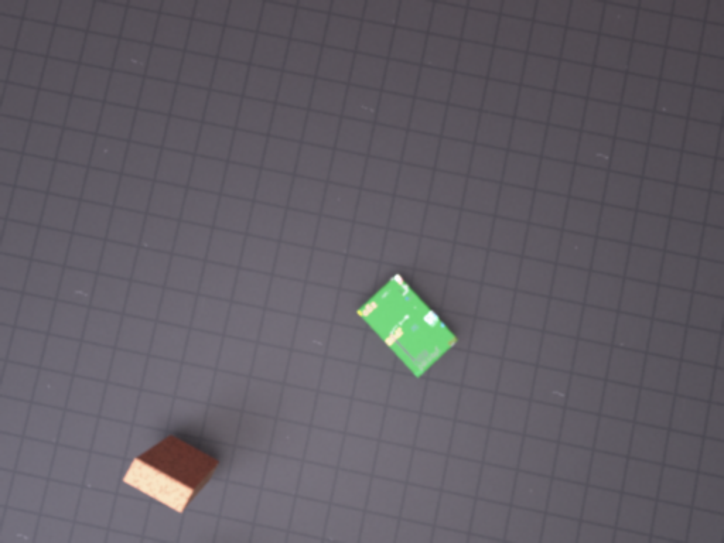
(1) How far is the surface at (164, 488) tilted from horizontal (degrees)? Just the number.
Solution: 0
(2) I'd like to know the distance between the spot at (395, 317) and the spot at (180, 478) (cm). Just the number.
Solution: 17.2
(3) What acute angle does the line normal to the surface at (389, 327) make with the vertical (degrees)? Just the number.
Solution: 0
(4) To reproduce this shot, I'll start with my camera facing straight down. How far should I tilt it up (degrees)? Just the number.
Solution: 4
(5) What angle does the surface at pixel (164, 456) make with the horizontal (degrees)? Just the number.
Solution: 90
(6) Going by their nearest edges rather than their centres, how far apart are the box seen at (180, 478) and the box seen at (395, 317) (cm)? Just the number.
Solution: 14.6
